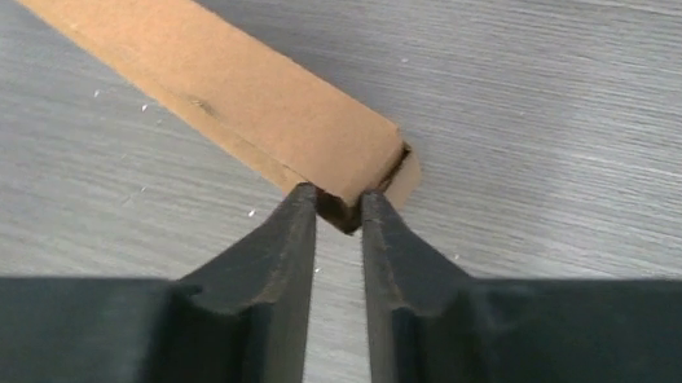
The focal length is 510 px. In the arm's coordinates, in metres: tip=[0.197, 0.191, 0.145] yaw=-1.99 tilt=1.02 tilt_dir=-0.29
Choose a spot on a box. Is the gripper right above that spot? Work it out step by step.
Box: pixel (189, 75)
Going straight down, the gripper lands at: (336, 200)
Offset right in the picture: about -0.047 m
Offset up in the picture: about 0.038 m
Picture right, in the arm's axes = (cos(yaw), sin(yaw)) = (cos(-1.99), sin(-1.99)) = (-0.407, -0.913)
Picture up, in the arm's axes = (-sin(yaw), cos(yaw)) = (0.913, -0.407)
Move = offset right * picture right + offset up * picture up = -0.047 * (-0.407, -0.913) + 0.038 * (0.913, -0.407) = (0.054, 0.027) m
New position = tip + move = (0.197, 0.191) + (0.054, 0.027) = (0.251, 0.218) m
Distance to move = sqrt(0.054^2 + 0.027^2) = 0.060 m
Lined up (within 0.02 m)? 0.060 >= 0.02, so no
